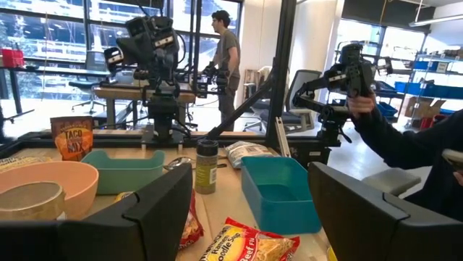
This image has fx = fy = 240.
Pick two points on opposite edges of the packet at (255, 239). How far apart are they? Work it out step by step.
Actual size: about 11.7 cm
Edge pixels: (214, 239), (299, 239)
Size in pixels = 299 - 214 = 85 px
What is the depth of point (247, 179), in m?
0.456
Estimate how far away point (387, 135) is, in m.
0.631
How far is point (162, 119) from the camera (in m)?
0.704
